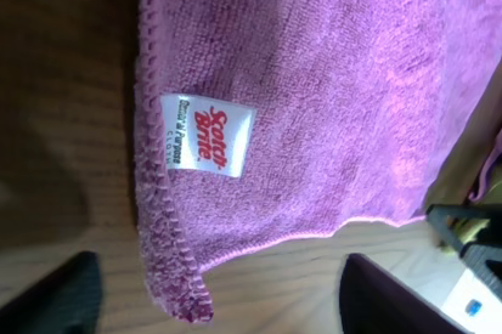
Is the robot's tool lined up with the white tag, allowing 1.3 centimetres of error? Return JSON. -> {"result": false}
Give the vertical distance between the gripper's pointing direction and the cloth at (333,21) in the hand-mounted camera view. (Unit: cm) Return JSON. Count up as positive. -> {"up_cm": 4.8}
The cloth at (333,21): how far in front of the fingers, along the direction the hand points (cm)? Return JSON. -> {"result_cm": 6.6}
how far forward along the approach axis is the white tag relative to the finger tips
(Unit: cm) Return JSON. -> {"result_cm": 2.3}
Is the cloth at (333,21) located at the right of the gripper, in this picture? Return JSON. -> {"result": true}
